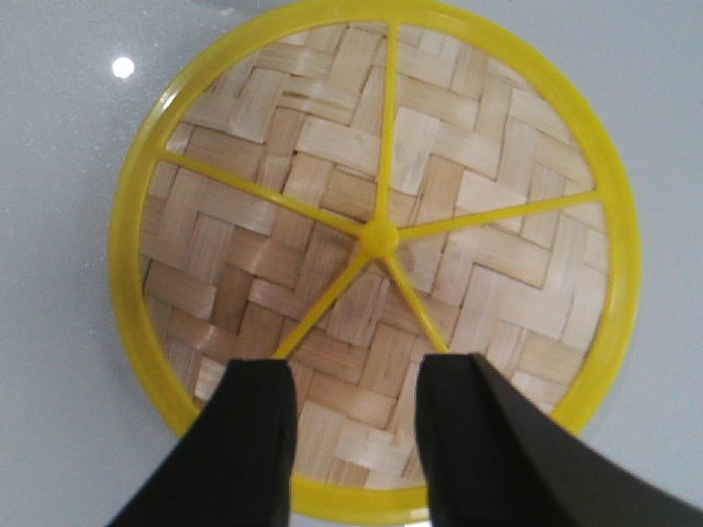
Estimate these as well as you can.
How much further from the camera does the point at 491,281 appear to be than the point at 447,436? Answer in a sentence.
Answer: Relative to the camera, the point at 491,281 is deeper than the point at 447,436 by 0.12 meters.
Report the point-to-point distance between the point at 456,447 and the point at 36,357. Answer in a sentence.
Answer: The distance from the point at 456,447 to the point at 36,357 is 0.22 meters.
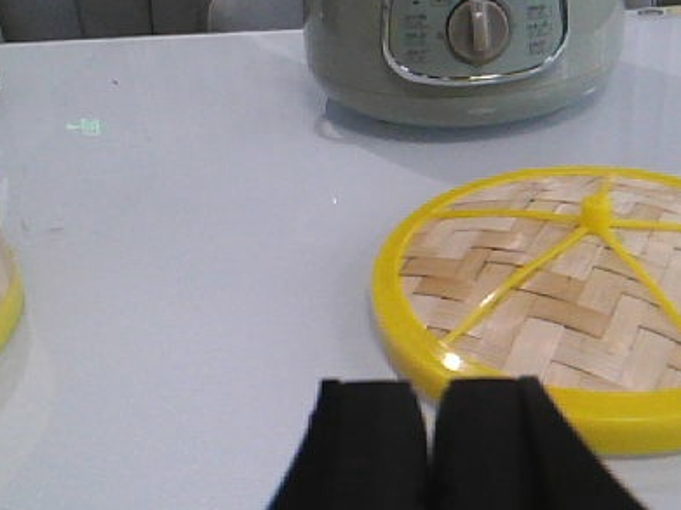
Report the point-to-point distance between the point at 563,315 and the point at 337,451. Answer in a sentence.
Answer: The distance from the point at 563,315 to the point at 337,451 is 0.28 meters.
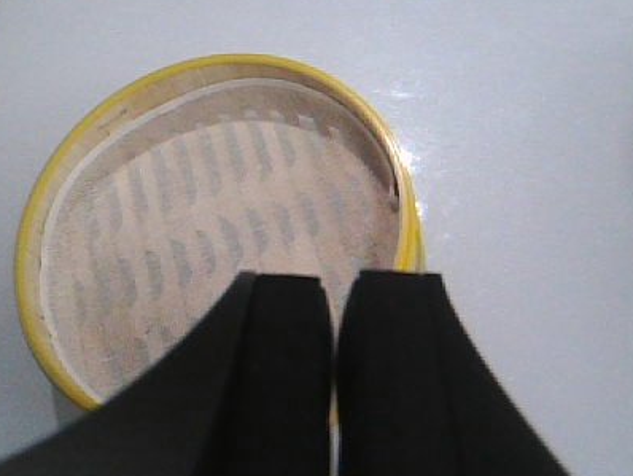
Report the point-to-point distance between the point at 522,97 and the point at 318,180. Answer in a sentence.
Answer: The distance from the point at 522,97 to the point at 318,180 is 0.14 meters.
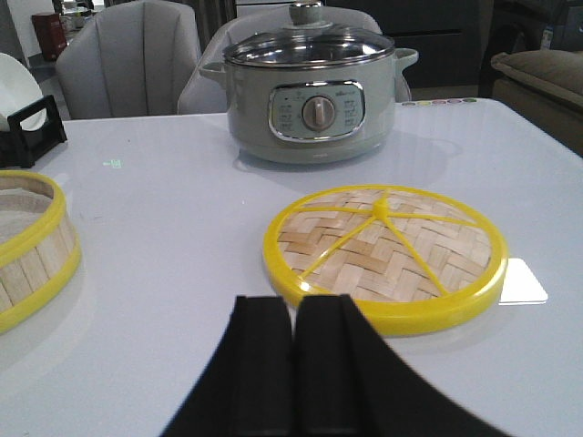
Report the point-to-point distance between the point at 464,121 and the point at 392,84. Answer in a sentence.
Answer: The distance from the point at 464,121 to the point at 392,84 is 0.21 meters.
